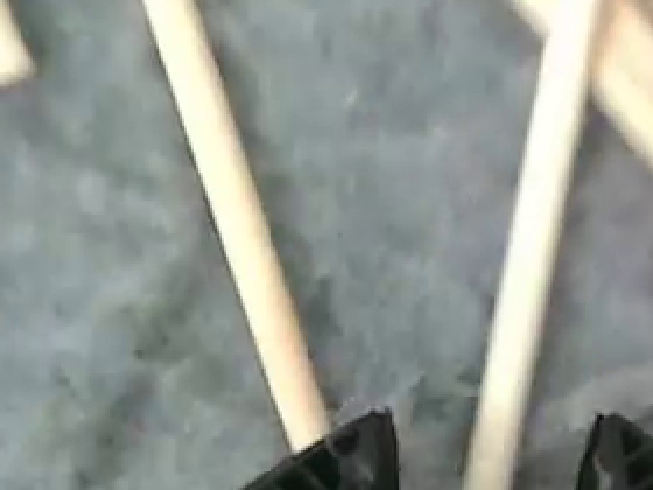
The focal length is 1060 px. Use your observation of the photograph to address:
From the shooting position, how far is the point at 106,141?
5.50 inches

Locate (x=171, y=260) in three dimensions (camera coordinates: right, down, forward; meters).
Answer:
(-0.020, 0.002, 0.141)

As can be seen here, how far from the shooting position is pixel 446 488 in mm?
145

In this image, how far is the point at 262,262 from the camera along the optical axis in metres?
0.140

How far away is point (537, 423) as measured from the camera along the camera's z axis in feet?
0.476

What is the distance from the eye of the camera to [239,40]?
13.9cm

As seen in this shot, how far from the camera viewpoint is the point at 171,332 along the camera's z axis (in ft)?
0.465

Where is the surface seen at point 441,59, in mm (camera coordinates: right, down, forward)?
(15, -25, 140)

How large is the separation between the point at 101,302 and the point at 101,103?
0.025 m

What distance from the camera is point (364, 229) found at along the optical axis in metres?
0.142

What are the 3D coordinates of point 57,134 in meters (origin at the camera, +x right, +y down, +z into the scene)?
(-0.034, -0.014, 0.139)

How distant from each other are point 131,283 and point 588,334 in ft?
0.203

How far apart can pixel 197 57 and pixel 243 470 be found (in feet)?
0.179

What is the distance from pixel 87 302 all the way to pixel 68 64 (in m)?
0.030

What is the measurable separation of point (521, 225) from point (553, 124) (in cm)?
1.4

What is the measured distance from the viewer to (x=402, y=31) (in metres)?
0.140

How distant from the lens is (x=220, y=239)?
14.1 cm
